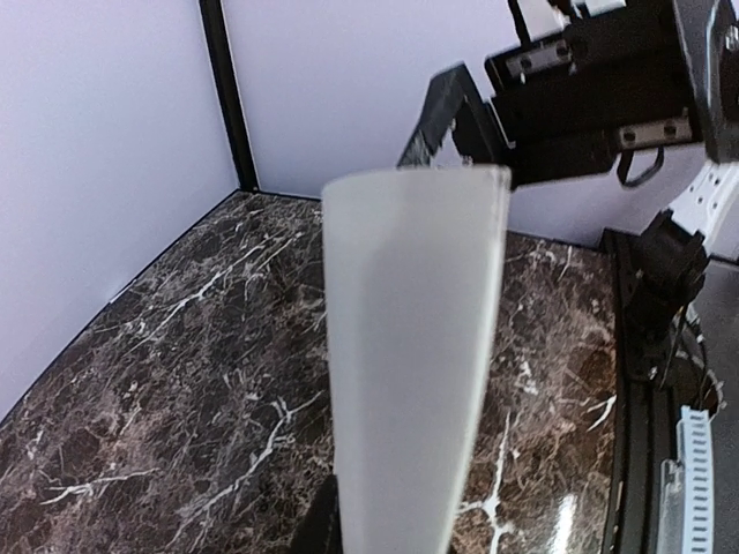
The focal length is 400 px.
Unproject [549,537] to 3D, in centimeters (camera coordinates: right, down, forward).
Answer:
(16.2, 22.2, 26.3)

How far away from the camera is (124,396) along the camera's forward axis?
41.3cm

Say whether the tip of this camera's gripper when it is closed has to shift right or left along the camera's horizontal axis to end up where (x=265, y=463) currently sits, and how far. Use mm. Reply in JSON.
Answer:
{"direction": "left", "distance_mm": 94}

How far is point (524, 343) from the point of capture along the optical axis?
1.408 feet

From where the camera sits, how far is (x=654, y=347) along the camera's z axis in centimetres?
37.9

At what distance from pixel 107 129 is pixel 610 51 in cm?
64.7

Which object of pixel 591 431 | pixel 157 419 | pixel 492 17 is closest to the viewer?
pixel 591 431

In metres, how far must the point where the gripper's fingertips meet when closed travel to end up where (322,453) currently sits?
0.289

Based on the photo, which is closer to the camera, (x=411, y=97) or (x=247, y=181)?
(x=411, y=97)

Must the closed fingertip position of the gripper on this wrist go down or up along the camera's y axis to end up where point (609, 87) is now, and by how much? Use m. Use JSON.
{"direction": "up", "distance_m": 0.136}

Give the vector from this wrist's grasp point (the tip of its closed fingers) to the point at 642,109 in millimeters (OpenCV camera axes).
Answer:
(116, -125, 34)

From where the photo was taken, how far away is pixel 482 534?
27.7cm

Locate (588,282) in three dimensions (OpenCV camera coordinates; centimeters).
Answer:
(32.0, 0.5, 49.2)

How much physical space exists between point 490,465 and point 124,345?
0.479 m

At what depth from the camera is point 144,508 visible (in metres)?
0.307

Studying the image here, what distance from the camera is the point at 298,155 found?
0.762 m

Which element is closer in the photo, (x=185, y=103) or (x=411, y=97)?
(x=411, y=97)

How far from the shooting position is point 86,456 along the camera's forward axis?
13.72 inches

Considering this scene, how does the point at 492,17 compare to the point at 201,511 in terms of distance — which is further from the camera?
the point at 492,17

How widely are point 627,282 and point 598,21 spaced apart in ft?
1.559

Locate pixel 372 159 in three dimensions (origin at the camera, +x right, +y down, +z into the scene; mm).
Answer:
(23, -216, 701)

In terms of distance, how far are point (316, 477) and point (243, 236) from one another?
0.438m

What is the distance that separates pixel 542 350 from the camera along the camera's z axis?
41.8cm

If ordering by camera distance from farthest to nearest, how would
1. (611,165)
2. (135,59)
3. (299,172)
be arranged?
1. (299,172)
2. (135,59)
3. (611,165)

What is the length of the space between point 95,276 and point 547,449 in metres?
0.667

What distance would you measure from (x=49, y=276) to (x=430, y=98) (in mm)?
584

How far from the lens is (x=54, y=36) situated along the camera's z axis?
36.8 cm
